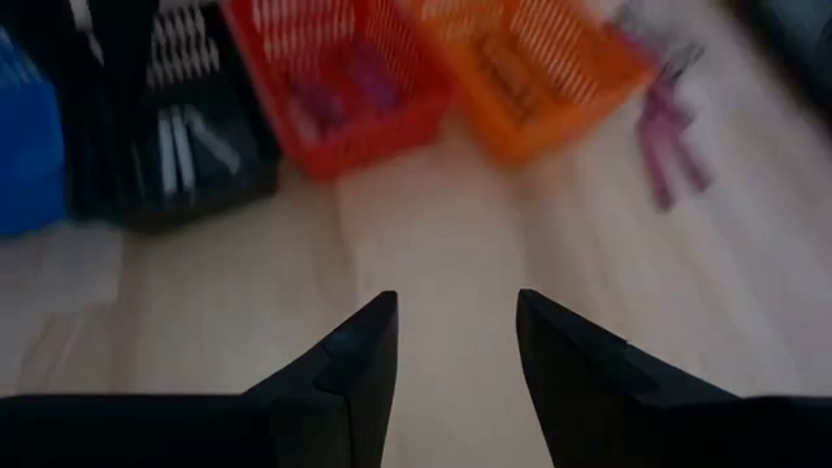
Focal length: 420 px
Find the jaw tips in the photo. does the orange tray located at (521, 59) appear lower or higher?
higher
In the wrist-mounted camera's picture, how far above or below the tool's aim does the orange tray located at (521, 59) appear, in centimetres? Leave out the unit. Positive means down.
-7.2
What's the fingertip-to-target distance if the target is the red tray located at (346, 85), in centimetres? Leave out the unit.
26.6
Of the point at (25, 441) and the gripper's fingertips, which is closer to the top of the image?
the gripper's fingertips
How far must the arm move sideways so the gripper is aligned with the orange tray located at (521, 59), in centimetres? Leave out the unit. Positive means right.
+7.2
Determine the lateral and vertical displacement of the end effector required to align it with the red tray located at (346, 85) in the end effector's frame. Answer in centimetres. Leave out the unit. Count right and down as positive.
-7.0, -5.2
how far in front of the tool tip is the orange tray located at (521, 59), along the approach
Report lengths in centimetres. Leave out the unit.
28.1
